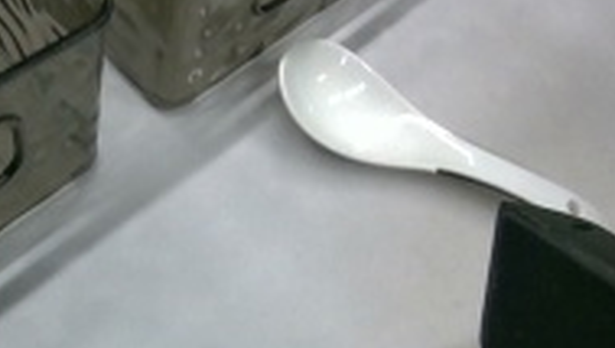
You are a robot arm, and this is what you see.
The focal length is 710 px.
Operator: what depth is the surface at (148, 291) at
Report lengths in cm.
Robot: approx. 22.0 cm
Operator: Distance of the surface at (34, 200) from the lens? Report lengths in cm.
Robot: approx. 21.6 cm
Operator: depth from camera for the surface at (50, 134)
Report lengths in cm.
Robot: approx. 19.5 cm
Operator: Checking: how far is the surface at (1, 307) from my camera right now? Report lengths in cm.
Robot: approx. 20.4 cm
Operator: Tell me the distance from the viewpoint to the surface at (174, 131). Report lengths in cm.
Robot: approx. 25.3 cm
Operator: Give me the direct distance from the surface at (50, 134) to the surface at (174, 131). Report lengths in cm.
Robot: approx. 6.3 cm
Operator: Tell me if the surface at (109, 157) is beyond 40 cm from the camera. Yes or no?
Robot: no
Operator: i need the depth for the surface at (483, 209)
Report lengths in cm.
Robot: approx. 27.2 cm
